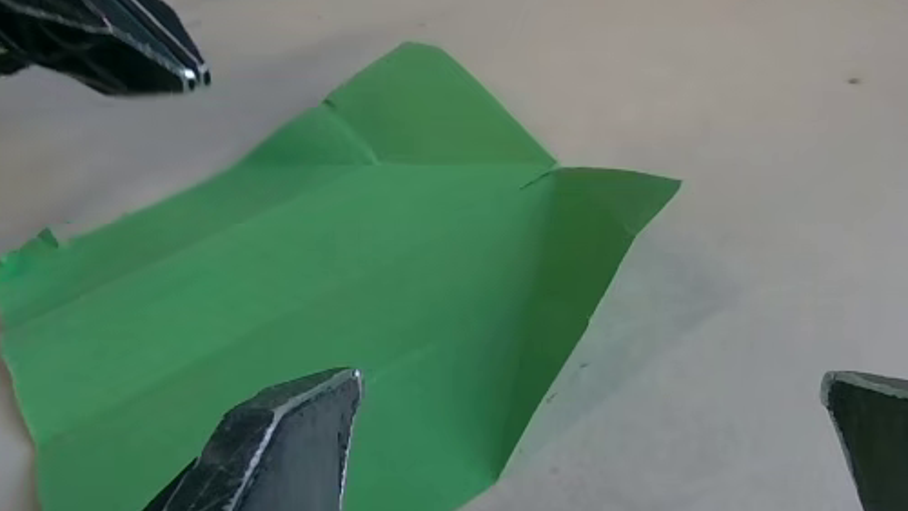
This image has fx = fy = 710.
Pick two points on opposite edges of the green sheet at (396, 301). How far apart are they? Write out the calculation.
Actual size ≈ 16.0 cm
Opposite edges: (38, 488), (643, 174)
Size in the image = √((643 − 38)² + (488 − 174)²) = 682 px
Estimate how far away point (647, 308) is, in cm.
16.3
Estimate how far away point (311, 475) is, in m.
0.083
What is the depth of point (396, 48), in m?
0.255
